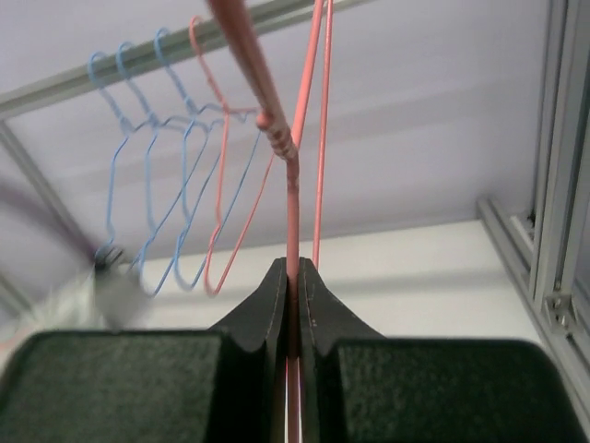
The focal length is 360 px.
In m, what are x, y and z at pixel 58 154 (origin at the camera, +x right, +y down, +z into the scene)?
(-0.616, -0.186, 0.924)

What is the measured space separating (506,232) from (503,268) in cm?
8.3

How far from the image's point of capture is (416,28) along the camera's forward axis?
0.629m

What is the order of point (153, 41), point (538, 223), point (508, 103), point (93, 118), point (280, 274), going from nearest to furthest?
1. point (280, 274)
2. point (153, 41)
3. point (538, 223)
4. point (508, 103)
5. point (93, 118)

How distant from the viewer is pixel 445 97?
2.250 feet

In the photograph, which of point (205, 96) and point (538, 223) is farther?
point (205, 96)

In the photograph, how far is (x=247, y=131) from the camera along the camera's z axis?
0.797 metres

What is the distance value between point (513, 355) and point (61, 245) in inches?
47.29

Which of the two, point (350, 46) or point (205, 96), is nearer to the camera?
point (350, 46)

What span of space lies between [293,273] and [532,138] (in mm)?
764

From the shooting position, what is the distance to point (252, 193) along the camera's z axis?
34.85 inches

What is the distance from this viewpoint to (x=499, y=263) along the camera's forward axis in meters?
0.665

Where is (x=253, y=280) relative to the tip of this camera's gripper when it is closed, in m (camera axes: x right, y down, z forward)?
(-0.096, 0.107, 0.683)

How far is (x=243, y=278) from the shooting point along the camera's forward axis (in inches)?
33.46

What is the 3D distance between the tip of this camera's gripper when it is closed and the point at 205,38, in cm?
34.0

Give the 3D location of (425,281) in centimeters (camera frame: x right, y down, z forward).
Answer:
(24.5, 10.5, 67.9)

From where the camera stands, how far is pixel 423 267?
28.10 inches

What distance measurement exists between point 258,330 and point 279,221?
836mm

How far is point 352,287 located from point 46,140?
843 millimetres

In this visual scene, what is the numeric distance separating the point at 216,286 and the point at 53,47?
61.9 cm

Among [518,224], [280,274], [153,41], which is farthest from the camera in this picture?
[518,224]

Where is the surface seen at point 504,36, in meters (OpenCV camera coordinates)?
(0.359, -0.326, 0.613)

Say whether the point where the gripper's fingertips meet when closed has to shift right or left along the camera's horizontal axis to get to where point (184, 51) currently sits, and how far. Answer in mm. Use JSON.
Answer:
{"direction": "left", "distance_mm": 123}

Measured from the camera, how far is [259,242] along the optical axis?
0.961 m

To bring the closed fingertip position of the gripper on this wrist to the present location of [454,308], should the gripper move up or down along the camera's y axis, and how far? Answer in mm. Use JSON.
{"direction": "down", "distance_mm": 123}

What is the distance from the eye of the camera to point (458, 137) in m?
0.722

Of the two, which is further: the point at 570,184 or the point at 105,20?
the point at 105,20
